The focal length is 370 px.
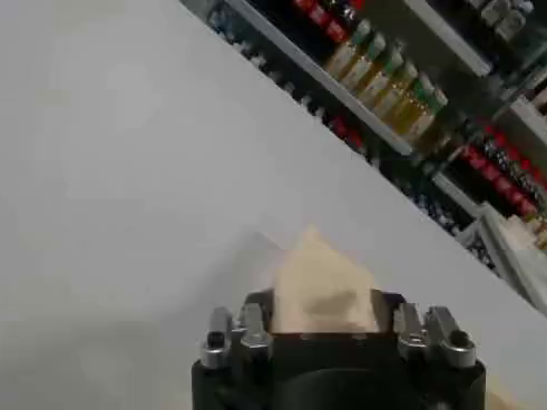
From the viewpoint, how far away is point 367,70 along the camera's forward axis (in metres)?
1.219

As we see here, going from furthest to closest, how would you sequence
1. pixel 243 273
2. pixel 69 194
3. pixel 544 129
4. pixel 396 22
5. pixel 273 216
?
pixel 396 22
pixel 544 129
pixel 273 216
pixel 243 273
pixel 69 194

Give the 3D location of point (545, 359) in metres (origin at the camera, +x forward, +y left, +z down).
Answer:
(0.492, -0.391, 0.223)

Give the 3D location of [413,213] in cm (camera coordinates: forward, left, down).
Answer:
(56.4, -22.2, 1.3)

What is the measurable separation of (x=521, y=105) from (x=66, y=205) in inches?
54.21

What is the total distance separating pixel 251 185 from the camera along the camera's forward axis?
325 millimetres

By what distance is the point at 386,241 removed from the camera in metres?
0.423

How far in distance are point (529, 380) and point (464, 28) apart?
44.54 inches

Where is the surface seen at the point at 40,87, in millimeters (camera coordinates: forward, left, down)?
(248, 149, -75)

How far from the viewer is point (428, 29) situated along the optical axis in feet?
4.588

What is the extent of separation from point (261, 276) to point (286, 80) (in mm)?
1305

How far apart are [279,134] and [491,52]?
3.656ft

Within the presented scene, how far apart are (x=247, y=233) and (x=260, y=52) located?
4.114ft

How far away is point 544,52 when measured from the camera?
3.277ft

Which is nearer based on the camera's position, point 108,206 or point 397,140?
point 108,206

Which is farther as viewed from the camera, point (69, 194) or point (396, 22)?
point (396, 22)

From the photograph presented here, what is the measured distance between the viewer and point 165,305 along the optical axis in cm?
19.3

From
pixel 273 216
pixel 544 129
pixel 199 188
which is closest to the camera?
pixel 199 188

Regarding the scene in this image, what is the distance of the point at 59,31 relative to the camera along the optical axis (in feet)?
1.001

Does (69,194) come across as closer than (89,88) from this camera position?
Yes

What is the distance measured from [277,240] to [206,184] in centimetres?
7.0

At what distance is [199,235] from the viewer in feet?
0.798

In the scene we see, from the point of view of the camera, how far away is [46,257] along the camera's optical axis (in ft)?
0.571
